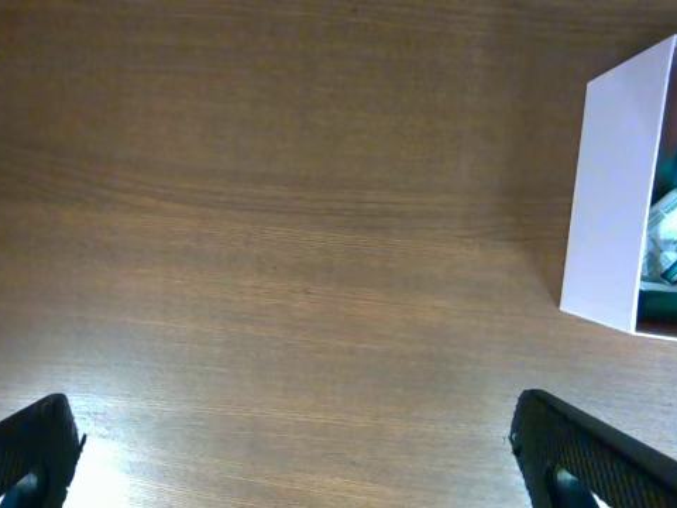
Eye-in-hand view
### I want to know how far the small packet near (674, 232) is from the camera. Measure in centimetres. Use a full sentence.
The camera is separated from the small packet near (674, 232) by 37.0 cm.

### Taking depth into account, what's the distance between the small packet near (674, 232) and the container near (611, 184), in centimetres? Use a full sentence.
The small packet near (674, 232) and the container near (611, 184) sit about 7.4 cm from each other.

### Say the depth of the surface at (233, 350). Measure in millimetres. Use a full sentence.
The z-distance from the camera to the surface at (233, 350) is 400 mm.

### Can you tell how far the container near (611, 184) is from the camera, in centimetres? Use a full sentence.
The depth of the container near (611, 184) is 34.5 cm.

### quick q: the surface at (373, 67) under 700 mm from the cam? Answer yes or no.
Yes

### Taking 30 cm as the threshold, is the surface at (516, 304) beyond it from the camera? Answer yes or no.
Yes

